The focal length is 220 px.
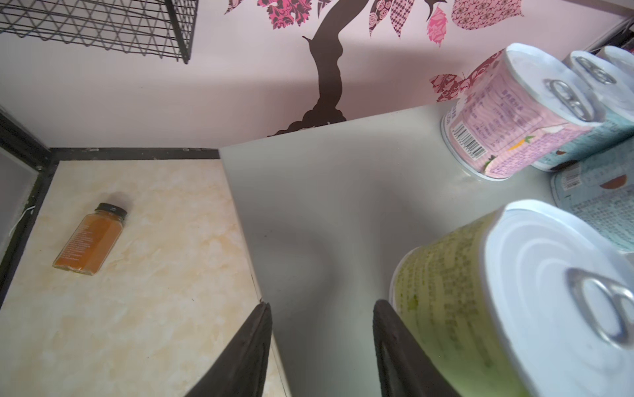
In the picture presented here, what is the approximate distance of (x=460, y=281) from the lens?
74 millimetres

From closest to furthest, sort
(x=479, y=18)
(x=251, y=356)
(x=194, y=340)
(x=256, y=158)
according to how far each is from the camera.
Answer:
(x=251, y=356), (x=256, y=158), (x=194, y=340), (x=479, y=18)

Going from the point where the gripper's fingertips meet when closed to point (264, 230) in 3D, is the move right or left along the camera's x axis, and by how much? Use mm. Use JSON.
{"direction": "left", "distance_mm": 30}

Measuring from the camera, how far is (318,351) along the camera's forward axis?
10.1 centimetres

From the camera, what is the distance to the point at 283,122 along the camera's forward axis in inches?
21.13

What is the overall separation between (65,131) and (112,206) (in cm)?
19.7

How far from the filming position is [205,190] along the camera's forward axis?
48.1 cm

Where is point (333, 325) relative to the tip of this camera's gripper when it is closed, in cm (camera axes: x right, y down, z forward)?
(0.7, 1.1, 1.4)

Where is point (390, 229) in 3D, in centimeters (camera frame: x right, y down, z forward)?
(4.4, 2.4, 14.0)

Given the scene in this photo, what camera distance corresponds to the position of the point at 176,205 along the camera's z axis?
453 millimetres

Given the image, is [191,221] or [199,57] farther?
[191,221]

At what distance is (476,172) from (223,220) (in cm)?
44.0

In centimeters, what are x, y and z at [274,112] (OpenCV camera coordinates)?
(-10.6, -16.3, 50.7)

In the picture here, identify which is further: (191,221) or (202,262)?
(191,221)

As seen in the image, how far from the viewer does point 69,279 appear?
0.363 m

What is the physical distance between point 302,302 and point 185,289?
15.16 inches

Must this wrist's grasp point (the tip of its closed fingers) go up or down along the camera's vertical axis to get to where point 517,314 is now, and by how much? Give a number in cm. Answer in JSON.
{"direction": "up", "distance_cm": 1.8}

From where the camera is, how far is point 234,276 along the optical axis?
42.1 centimetres

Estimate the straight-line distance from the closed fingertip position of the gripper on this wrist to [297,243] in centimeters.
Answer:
3.8

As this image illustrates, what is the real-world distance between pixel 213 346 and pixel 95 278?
0.225 meters

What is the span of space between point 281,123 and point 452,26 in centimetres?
39.0

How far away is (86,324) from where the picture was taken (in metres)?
0.345

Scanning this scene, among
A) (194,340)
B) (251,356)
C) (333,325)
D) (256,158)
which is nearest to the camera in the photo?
(251,356)

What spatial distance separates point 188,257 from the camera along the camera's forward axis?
41.7 cm

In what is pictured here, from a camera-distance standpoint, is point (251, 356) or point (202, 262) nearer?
point (251, 356)

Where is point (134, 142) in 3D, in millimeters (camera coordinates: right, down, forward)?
(-412, -96, 490)

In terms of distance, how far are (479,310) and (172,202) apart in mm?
524
